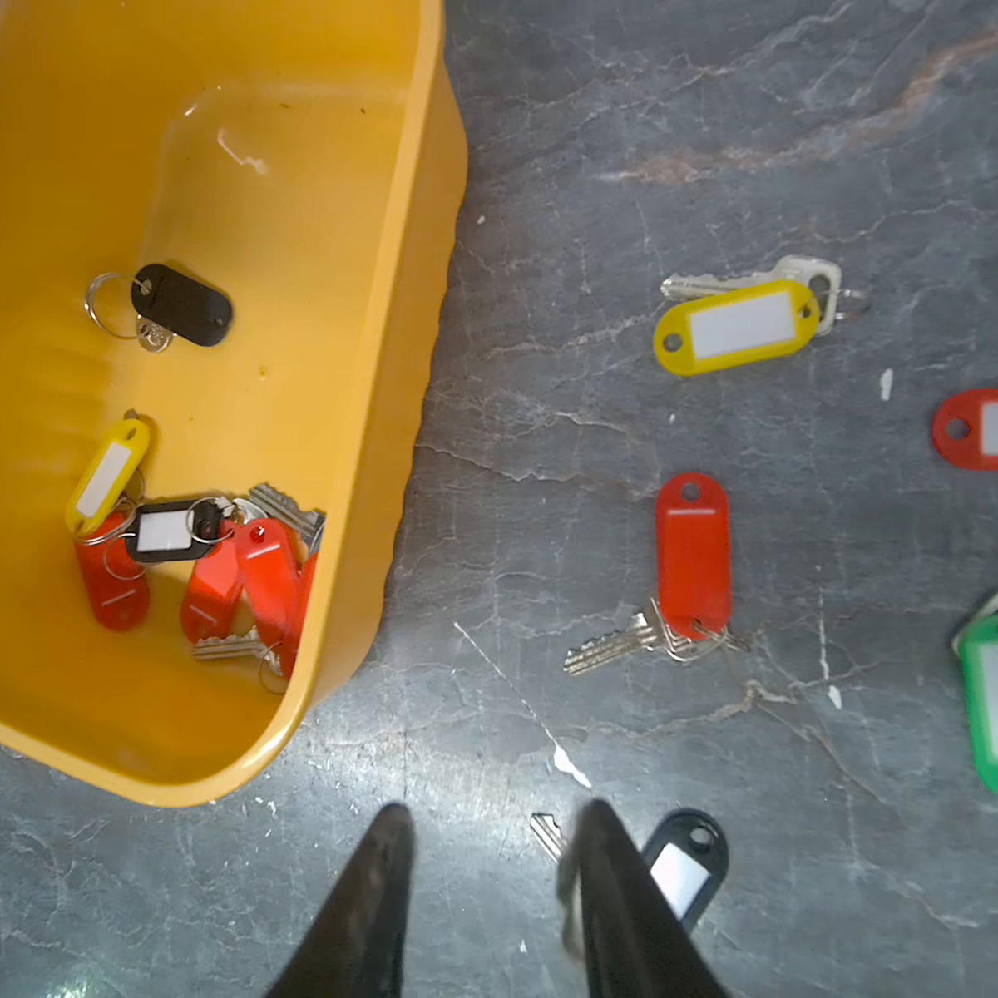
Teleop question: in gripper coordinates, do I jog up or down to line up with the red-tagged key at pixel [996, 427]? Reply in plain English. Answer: In the tool frame, pointing straight at the red-tagged key at pixel [996, 427] requires the gripper to move up.
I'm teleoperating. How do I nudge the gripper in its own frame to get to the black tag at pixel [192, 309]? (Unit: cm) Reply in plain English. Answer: Measured from the fingertips in the gripper's own frame, the black tag at pixel [192, 309] lies 12.6 cm left, 4.9 cm up and 17.3 cm forward.
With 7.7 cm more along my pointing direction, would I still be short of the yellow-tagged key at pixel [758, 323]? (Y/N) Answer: Y
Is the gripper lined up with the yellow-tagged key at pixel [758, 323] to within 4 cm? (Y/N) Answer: N
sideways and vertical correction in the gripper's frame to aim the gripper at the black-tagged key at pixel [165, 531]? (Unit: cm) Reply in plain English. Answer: In the end effector's frame, pointing the fingers straight at the black-tagged key at pixel [165, 531] calls for a shift of 13.4 cm left and 2.4 cm down.
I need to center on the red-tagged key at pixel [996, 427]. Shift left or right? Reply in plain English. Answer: With the gripper as reference, the red-tagged key at pixel [996, 427] sits to the right.
